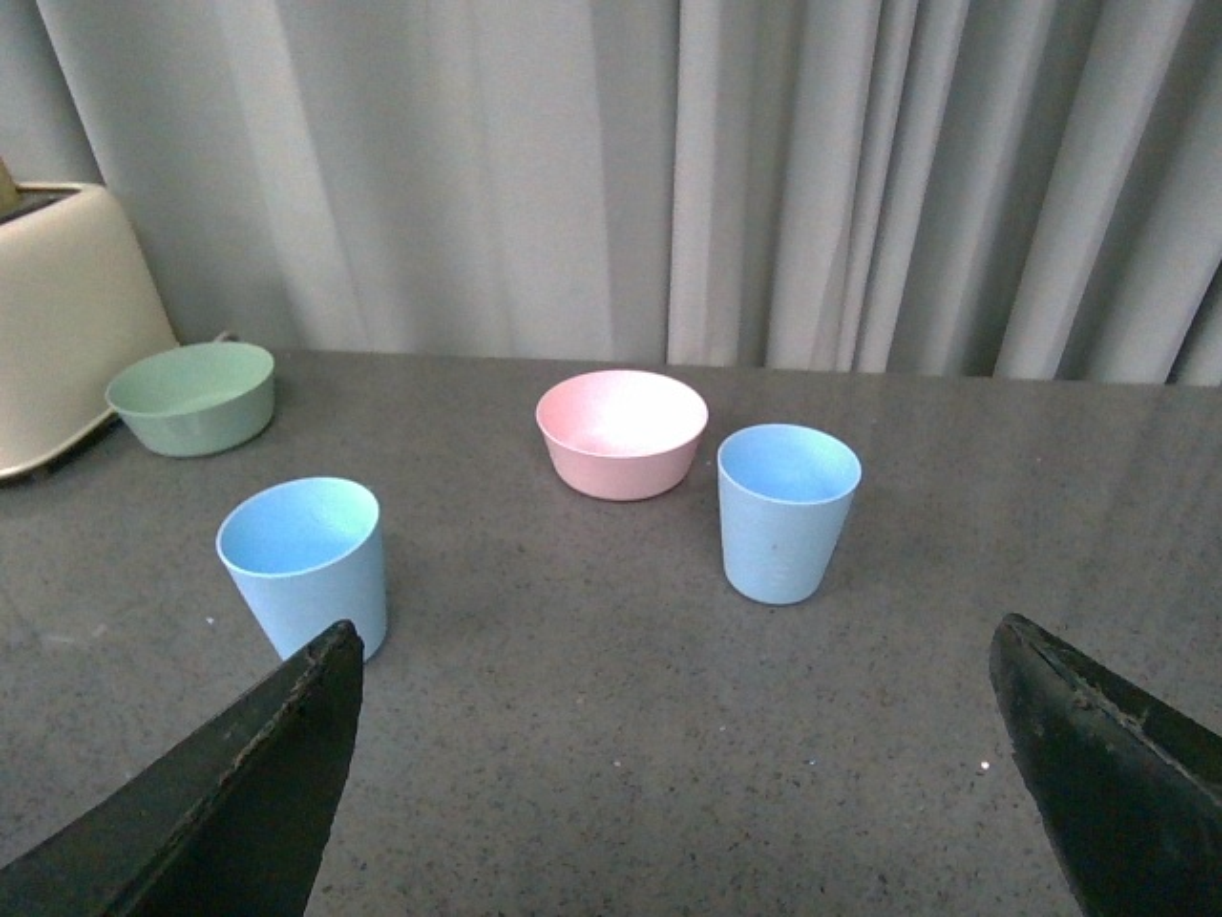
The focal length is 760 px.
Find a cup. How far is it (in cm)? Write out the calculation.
Location: (787, 478)
Edges: (789, 425), (789, 602)
Apparent size = 602 − 425 = 177 px
Real size ≈ 10.3 cm
Distance from the camera = focal length × real size ÷ apparent size = 760 × 10.3 ÷ 177 = 44.2 cm
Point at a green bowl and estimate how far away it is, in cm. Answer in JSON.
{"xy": [184, 383], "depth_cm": 63.9}
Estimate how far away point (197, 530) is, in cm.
50.2
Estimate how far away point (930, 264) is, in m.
0.645
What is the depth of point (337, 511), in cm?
41.0
